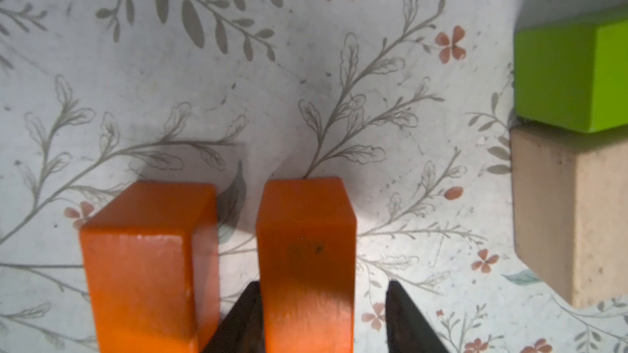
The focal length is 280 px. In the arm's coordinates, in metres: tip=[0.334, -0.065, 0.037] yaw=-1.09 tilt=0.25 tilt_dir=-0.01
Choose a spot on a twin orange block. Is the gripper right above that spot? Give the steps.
Twin orange block: pixel (149, 255)
Where the gripper would land: (322, 294)
Offset right in the image ≈ -0.050 m
Offset up in the image ≈ 0.024 m
Image right, in the arm's axes = (cos(yaw), sin(yaw)) = (cos(-1.09), sin(-1.09)) = (0.462, -0.887)
Image up, in the arm's axes = (-sin(yaw), cos(yaw)) = (0.887, 0.462)
Move = offset right · image right + offset up · image up = -0.050 · (0.462, -0.887) + 0.024 · (0.887, 0.462) = (-0.002, 0.055) m
Target = tip + move = (0.334, -0.065) + (-0.002, 0.055) = (0.332, -0.010) m
Length of the move = √((-0.002)² + 0.055²) = 0.055 m
Lined up (within 0.02 m)? 0.055 ≥ 0.02, so no
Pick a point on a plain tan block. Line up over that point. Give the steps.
Plain tan block: pixel (582, 208)
Where the gripper would land: (322, 294)
Offset right in the image ≈ 0.083 m
Offset up in the image ≈ 0.030 m
Image right, in the arm's axes = (cos(yaw), sin(yaw)) = (cos(-1.09), sin(-1.09)) = (0.462, -0.887)
Image up, in the arm's axes = (-sin(yaw), cos(yaw)) = (0.887, 0.462)
Move = offset right · image right + offset up · image up = 0.083 · (0.462, -0.887) + 0.030 · (0.887, 0.462) = (0.065, -0.060) m
Target = tip + move = (0.334, -0.065) + (0.065, -0.060) = (0.399, -0.125) m
Length of the move = √(0.065² + (-0.060)²) = 0.088 m
Already lined up (within 0.02 m)? 0.088 ≥ 0.02, so no
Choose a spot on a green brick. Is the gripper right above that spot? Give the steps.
Green brick: pixel (620, 63)
Where the gripper would land: (322, 294)
Offset right in the image ≈ 0.081 m
Offset up in the image ≈ 0.072 m
Image right, in the arm's axes = (cos(yaw), sin(yaw)) = (cos(-1.09), sin(-1.09)) = (0.462, -0.887)
Image up, in the arm's axes = (-sin(yaw), cos(yaw)) = (0.887, 0.462)
Move = offset right · image right + offset up · image up = 0.081 · (0.462, -0.887) + 0.072 · (0.887, 0.462) = (0.101, -0.039) m
Target = tip + move = (0.334, -0.065) + (0.101, -0.039) = (0.435, -0.104) m
Length of the move = √(0.101² + (-0.039)²) = 0.108 m
Lined up (within 0.02 m)? 0.108 ≥ 0.02, so no
